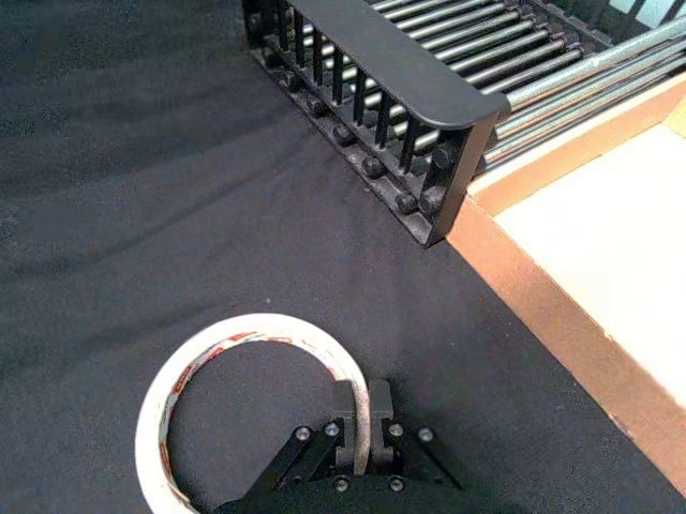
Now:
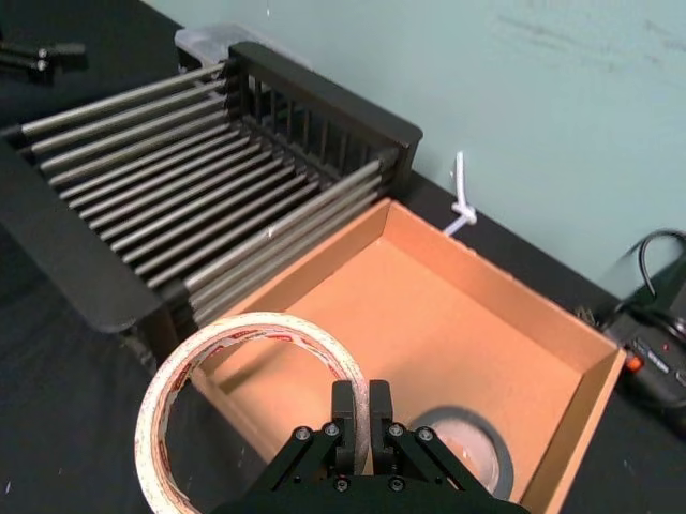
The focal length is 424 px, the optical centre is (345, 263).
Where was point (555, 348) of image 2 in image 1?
out of view
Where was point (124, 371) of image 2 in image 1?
[372, 214]
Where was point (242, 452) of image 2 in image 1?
[512, 323]
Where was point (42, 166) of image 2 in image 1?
out of view
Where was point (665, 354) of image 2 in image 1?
out of view
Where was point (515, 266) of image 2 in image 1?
out of view
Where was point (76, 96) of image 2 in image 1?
out of view
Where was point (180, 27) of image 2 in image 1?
out of view
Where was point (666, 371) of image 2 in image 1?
out of view
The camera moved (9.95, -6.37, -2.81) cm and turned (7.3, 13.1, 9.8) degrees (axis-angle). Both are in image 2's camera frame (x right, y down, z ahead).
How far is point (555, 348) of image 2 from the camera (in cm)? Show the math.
Match in image 1: out of view, so can't triangulate
Depth by eye ≈ 30.8 cm
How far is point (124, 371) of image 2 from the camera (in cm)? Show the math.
Match in image 1: (372, 214)
Lens distortion: small
With the camera's turn undone = (372, 214) rotated by (-7.3, -13.1, -9.8) degrees = (271, 272)
Disparity in x = 271 − 124 = 147 px
Pixels from centre = 271 − 345 = -74 px
Depth = (focal length × move right − pixels from centre × move ahead) / disparity = (424 × 9.95 − (-74) × (-2.81)) / 147 = (4218.8 − 207.94) / 147 = 4010.86 / 147 = 27.3 cm
